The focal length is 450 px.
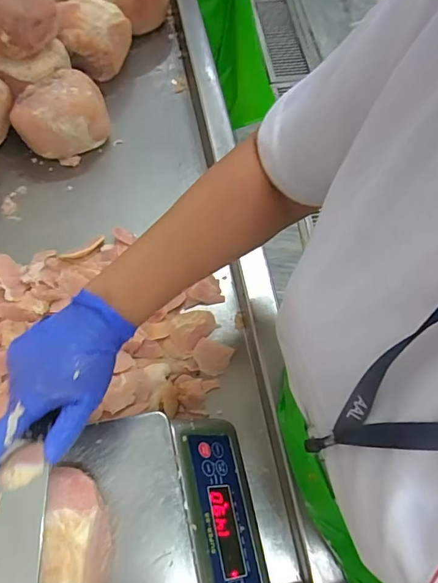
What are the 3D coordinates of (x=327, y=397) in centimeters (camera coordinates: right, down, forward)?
(6.8, 7.3, 30.5)

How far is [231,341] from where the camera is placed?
0.590 m

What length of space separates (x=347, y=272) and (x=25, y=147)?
62.6 cm

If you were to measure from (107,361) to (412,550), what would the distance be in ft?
0.782

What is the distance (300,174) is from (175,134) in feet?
1.390

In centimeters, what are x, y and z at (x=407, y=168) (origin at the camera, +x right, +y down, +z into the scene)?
(9.5, -6.1, 26.2)

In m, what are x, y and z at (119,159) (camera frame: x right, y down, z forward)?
(-0.164, -0.200, 0.718)

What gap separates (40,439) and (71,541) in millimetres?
81

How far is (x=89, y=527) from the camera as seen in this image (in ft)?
1.045

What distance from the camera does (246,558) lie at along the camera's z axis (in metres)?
0.431

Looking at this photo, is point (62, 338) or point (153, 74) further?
point (153, 74)

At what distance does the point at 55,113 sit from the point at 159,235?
14.59 inches

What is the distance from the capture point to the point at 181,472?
16.23 inches

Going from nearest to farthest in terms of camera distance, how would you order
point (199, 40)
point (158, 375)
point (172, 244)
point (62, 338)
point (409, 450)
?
point (409, 450)
point (62, 338)
point (172, 244)
point (158, 375)
point (199, 40)

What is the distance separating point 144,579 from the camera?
14.29 inches

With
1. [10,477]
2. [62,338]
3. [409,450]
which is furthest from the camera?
[62,338]

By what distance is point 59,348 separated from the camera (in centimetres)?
35.1

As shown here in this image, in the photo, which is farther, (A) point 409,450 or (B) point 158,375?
(B) point 158,375

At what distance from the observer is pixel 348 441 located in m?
0.285

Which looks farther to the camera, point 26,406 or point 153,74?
point 153,74

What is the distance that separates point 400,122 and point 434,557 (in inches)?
8.89

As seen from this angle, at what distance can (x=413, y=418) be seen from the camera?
24.8 centimetres

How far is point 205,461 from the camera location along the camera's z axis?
45.5 cm
